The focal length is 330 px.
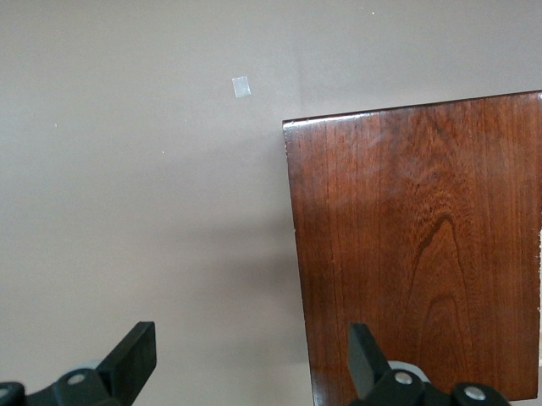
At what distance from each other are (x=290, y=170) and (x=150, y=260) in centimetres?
36.2

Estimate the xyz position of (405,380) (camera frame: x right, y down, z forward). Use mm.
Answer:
(41, 54, 101)

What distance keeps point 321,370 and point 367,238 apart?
0.535 ft

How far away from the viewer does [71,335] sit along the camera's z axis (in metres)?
0.606

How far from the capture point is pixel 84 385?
0.104m

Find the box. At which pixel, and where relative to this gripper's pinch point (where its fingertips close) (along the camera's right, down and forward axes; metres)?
[423,246], offset (0.168, -0.020, 0.181)

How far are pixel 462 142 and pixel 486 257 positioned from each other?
125mm

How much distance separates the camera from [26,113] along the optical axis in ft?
1.766

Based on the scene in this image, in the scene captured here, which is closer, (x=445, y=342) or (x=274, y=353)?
(x=445, y=342)

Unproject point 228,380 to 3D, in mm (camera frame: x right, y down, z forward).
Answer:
(-85, 327, 613)

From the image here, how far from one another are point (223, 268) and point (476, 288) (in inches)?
14.93

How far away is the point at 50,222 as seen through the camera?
570mm

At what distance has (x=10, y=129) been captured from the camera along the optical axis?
544 millimetres

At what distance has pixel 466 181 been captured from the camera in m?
0.332

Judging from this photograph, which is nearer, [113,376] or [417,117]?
[113,376]

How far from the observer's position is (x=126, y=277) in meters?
0.584

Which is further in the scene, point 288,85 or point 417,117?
point 288,85

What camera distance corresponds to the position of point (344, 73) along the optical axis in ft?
1.687
